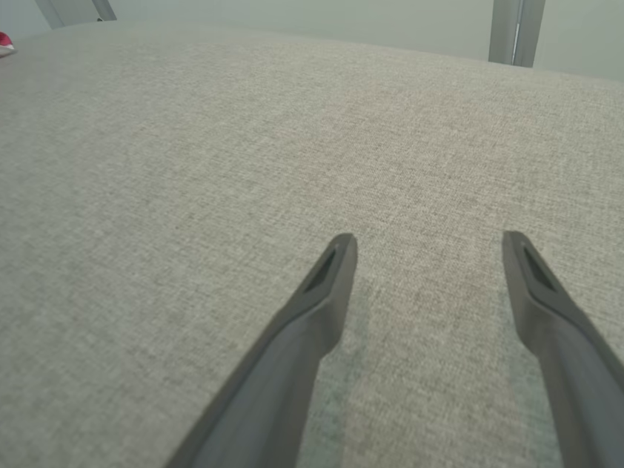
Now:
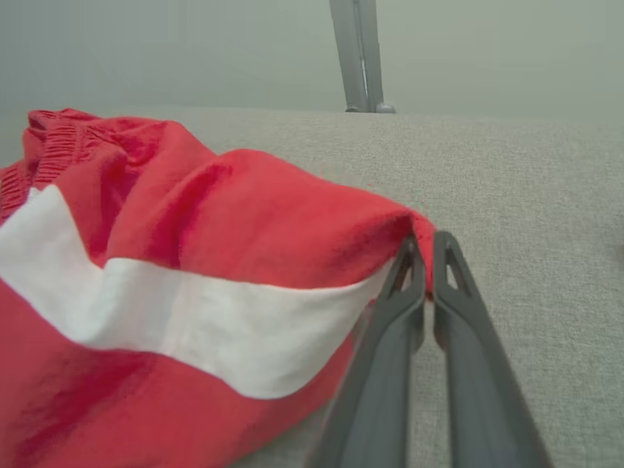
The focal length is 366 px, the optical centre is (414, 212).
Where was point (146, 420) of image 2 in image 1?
out of view
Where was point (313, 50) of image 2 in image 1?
out of view
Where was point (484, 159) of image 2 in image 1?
out of view
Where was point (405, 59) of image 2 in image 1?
[576, 15]
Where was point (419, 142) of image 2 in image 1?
out of view
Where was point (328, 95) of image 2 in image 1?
[468, 51]
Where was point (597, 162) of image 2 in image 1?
out of view
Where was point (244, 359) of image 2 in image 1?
out of view
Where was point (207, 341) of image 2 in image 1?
out of view
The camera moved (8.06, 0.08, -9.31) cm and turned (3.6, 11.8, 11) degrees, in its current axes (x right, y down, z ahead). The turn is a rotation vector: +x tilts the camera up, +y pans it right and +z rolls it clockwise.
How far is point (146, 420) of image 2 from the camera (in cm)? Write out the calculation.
Same point in image 1: out of view, so can't triangulate
Depth by eye ~ 13.1 cm
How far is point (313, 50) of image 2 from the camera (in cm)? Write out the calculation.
Same point in image 1: out of view, so can't triangulate
Depth by eye ~ 64.6 cm
